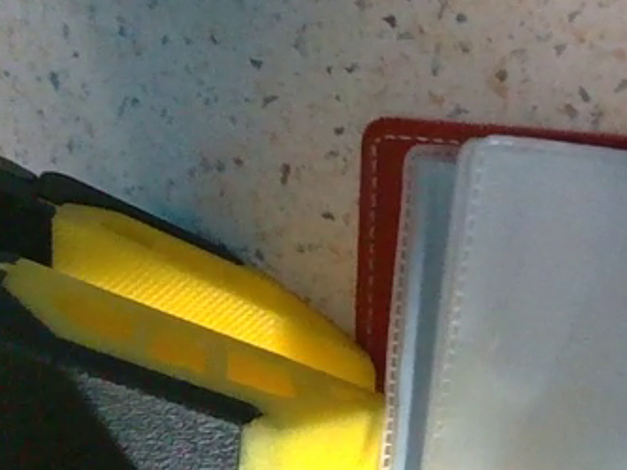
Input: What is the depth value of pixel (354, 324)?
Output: About 0.139m
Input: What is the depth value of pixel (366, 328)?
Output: About 0.137m
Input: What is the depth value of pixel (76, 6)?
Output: About 0.179m
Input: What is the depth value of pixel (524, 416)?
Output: About 0.102m
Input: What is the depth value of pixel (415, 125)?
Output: About 0.126m
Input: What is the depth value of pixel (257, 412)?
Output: About 0.092m
